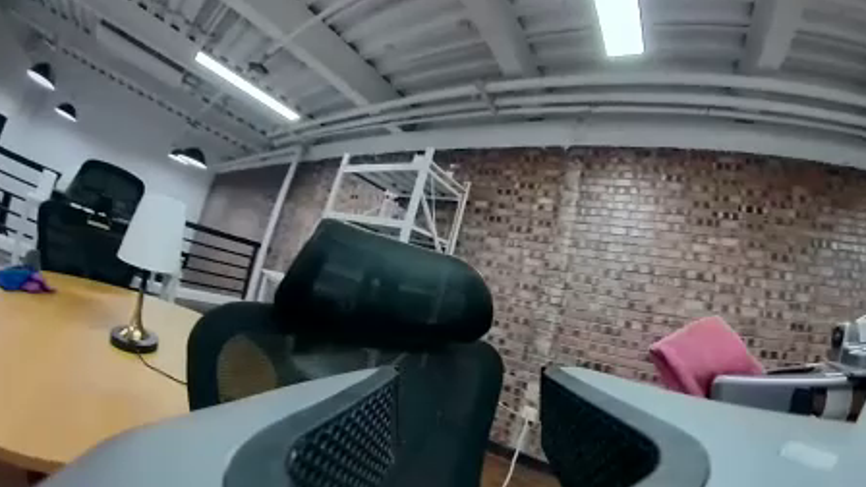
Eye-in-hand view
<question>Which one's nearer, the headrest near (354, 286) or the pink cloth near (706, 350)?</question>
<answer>the pink cloth</answer>
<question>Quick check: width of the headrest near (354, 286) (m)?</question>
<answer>0.165 m</answer>
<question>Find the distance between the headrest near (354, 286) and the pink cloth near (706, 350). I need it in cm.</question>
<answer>40.1 cm</answer>
